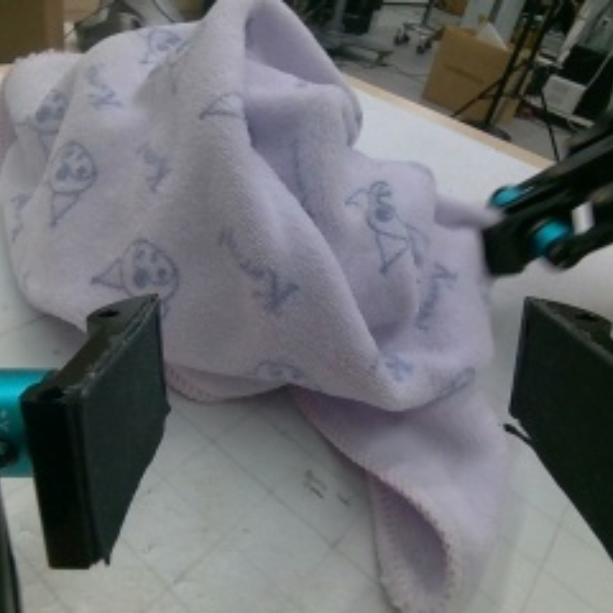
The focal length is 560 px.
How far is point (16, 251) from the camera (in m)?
0.20
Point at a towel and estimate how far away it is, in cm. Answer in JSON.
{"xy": [256, 231], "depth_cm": 14.5}
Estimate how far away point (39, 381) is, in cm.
7.5
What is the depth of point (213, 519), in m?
0.15
